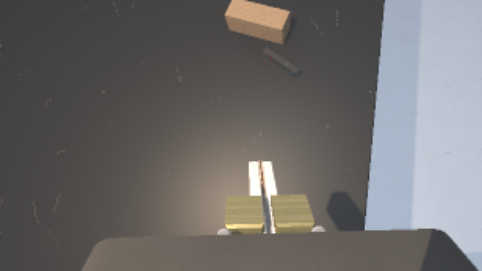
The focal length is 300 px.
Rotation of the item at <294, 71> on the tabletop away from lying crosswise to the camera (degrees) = 42
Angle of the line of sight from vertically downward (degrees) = 18
